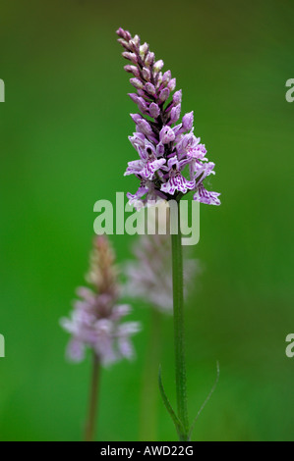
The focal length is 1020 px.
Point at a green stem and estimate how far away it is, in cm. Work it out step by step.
Position in the image: (179, 327)
Edge pixels: (179, 203), (183, 440)
Apparent size = sqrt((183 - 179)^2 + (440 - 203)^2) = 237 px
True size ≈ 9.8 cm
Distance = focal length * true size / apparent size = 1020 * 9.8 / 237 = 42.2 cm
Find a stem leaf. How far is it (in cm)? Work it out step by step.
Position in the image: (205, 400)
Edge pixels: (189, 439), (218, 363)
Apparent size = sqrt((218 - 189)^2 + (439 - 363)^2) = 81 px
True size ≈ 3.4 cm
Distance = focal length * true size / apparent size = 1020 * 3.4 / 81 = 42.8 cm
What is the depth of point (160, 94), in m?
0.422
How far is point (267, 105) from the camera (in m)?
0.526
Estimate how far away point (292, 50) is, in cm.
50.9
